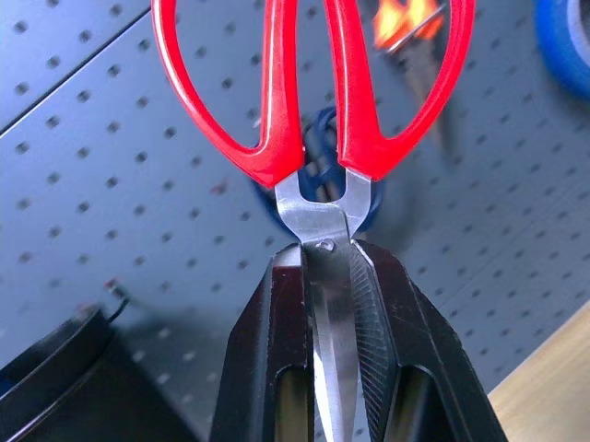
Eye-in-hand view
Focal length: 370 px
Q1. How far away does pixel (530, 337) sit from the point where this was shot? Report lengths in mm. A rough figure will do.
A1. Somewhere near 334 millimetres.

Q2. Quick one: how much further out is pixel (321, 242) than pixel (457, 341)? Report lengths in mm. A rough figure will do.
A2. Something like 33 millimetres.

Q3. What distance separates pixel (158, 119) from the camera? Report lengths in mm. A rough figure will do.
A3. Its depth is about 246 millimetres.

Q4. depth from camera for pixel (288, 152)
Report lengths in mm. A rough figure will do.
A4. The camera is 96 millimetres from pixel (288, 152).

